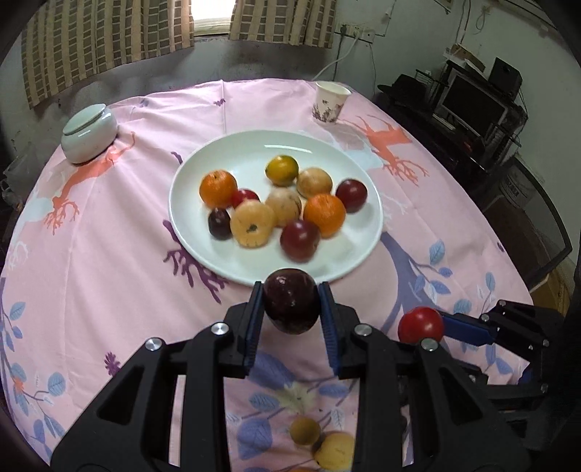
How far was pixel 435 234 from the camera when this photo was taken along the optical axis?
0.28 meters

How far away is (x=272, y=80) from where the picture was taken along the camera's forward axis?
54.2 centimetres

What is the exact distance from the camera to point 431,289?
232 mm

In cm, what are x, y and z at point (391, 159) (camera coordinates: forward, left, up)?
(37.1, -18.9, 13.3)

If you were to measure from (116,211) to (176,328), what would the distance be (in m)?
0.18

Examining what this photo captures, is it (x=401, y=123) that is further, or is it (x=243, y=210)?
(x=401, y=123)

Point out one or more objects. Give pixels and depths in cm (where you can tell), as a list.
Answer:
- paper cup [330, 104]: 38.1 cm
- lidded white bowl [89, 133]
- white oval plate [225, 261]
- dark purple plum [291, 305]: 10.2 cm

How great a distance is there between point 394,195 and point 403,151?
0.477 feet

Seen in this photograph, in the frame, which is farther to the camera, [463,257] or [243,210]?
[463,257]

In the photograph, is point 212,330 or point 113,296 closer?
point 212,330

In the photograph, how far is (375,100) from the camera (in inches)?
46.18

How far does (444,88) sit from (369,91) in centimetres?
56.4

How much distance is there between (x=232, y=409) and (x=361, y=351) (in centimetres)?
14.6

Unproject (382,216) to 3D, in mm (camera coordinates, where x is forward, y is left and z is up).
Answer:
(247, -107, 17)

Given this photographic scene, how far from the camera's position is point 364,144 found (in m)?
0.39

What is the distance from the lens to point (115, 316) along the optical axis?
161 millimetres

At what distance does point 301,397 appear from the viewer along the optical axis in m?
0.15

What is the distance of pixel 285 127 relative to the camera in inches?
15.67
